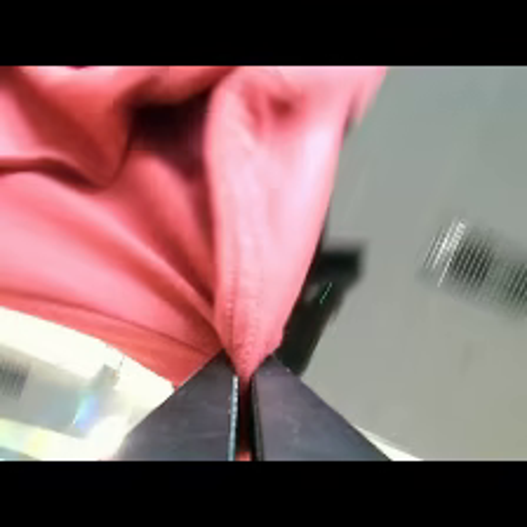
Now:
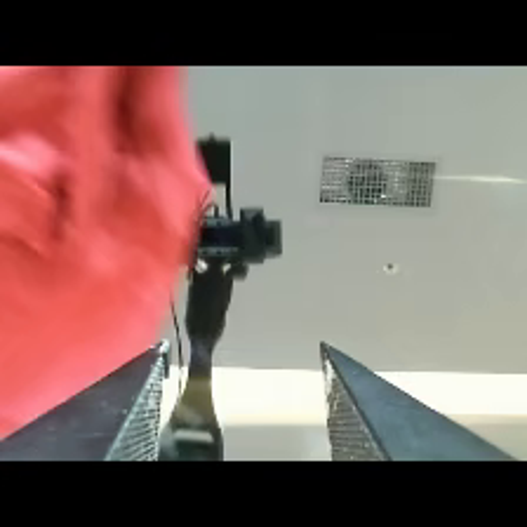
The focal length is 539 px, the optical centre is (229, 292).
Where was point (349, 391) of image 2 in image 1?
on the gripper
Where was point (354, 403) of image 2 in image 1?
on the gripper
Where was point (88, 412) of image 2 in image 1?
on the gripper
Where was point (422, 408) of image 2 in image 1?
on the gripper
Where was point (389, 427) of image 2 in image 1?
on the gripper
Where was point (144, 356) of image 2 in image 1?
on the gripper
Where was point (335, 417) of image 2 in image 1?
on the gripper
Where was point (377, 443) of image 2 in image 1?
on the gripper
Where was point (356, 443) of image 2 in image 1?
on the gripper
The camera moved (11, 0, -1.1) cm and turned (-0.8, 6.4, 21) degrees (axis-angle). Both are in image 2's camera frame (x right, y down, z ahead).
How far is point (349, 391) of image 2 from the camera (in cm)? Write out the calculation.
In image 1: it moves with the camera, so can't triangulate
Depth: about 13.8 cm
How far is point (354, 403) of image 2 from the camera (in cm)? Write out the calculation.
In image 1: it moves with the camera, so can't triangulate
Depth: about 13.4 cm
